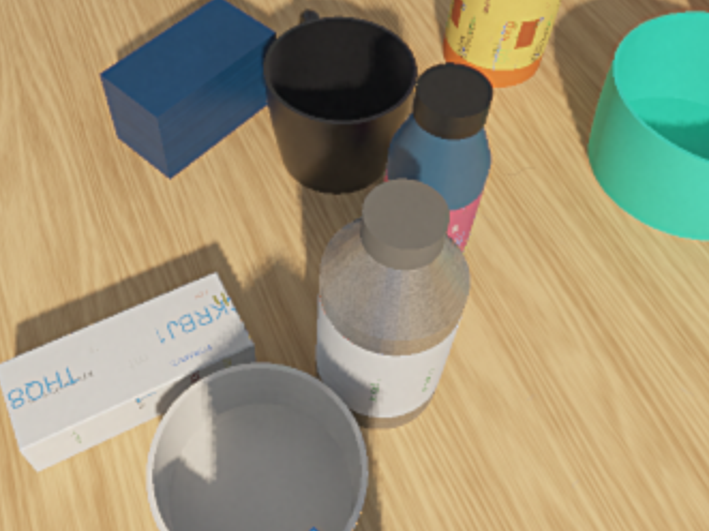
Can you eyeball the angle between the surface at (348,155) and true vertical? 6°.
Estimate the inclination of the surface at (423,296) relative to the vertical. 32°.
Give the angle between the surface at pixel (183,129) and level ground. 90°.
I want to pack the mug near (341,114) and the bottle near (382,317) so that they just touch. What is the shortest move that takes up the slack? 7.0 cm.
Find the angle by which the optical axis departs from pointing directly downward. 32°.
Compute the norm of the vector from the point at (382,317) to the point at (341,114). 20.6 cm.
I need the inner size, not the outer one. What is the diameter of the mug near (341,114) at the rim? 7.5 cm.
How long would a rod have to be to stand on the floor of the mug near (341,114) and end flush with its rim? 6.2 cm.
